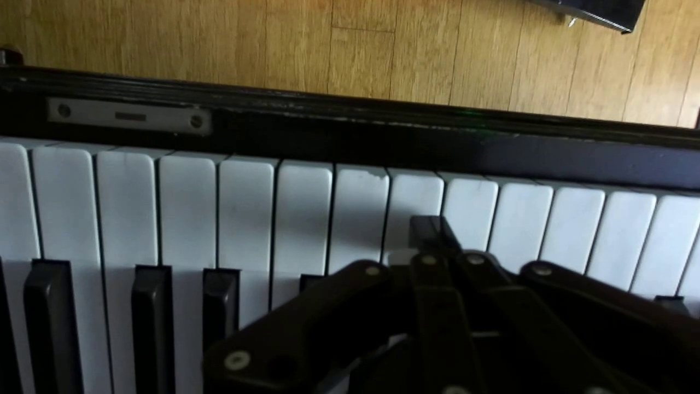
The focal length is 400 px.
i need the depth for the white keys seen at (189,214)
Roughly is fine.
=> 16 cm.
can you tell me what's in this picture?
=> a dark robot gripper is over the black and white keys of a piano-style keyboard, with a wooden floor beyond it.
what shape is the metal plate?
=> it's a long, thin rectangle.
What depth would a depth sensor at the camera report for the dark rail seen at (339,134)? Roughly is fine.
=> 18 cm.
Not the pixel distance, the real one: how far is the white keys seen at (189,214) from the metal plate seen at (130,116)? Roughly is fine.
=> 5 cm.
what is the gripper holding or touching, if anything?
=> looks like a white key, nothing held
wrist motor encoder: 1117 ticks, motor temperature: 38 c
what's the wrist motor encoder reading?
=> the wrist motor encoder reads 1117 ticks.
